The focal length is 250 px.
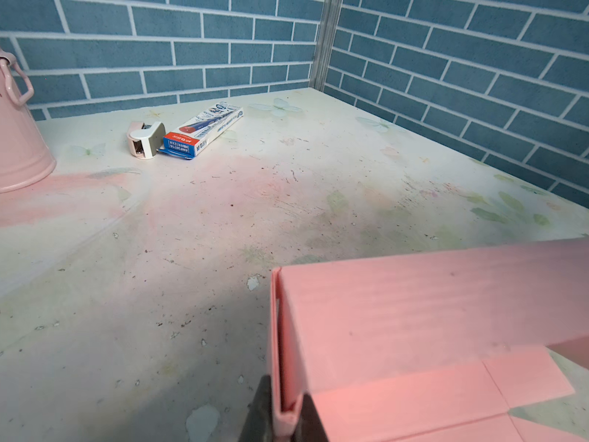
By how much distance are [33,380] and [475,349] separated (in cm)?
22.7

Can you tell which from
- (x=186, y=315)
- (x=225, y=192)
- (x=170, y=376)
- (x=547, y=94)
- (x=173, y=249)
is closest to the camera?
(x=170, y=376)

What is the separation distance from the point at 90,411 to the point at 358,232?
0.269 meters

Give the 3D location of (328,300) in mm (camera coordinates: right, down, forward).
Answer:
(11, 24, 79)

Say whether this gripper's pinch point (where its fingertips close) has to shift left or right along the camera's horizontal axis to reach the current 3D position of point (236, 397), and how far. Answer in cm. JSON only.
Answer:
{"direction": "left", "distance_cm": 3.1}

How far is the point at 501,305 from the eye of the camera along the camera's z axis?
87mm

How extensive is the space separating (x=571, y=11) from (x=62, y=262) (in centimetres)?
76.7

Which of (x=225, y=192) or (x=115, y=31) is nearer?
(x=225, y=192)

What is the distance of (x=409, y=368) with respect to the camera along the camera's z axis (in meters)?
0.065

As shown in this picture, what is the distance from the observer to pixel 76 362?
145 mm

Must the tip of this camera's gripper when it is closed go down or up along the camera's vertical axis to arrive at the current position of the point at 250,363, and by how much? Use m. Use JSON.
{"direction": "down", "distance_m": 0.035}

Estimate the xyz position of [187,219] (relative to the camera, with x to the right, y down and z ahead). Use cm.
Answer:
(-11.5, 0.0, 26.0)

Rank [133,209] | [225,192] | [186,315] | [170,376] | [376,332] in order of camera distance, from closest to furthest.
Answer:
[376,332]
[170,376]
[186,315]
[133,209]
[225,192]

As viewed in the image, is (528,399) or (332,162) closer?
(528,399)

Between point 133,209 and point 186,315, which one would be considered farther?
point 133,209

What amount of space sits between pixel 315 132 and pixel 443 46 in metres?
0.339

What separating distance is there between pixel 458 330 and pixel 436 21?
694mm

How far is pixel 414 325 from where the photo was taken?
0.077 meters

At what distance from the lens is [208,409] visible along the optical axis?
141 millimetres

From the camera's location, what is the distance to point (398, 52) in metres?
0.641

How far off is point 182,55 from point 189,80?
0.135ft

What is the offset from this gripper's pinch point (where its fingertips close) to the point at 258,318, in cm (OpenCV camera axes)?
(-2.3, 1.5, 10.2)

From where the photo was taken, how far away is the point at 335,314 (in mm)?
75

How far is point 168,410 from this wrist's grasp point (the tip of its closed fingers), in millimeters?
97

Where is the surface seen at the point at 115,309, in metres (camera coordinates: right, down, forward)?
(-0.136, 0.062, 0.175)

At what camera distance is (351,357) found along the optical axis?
6.4cm

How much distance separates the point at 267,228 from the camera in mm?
272
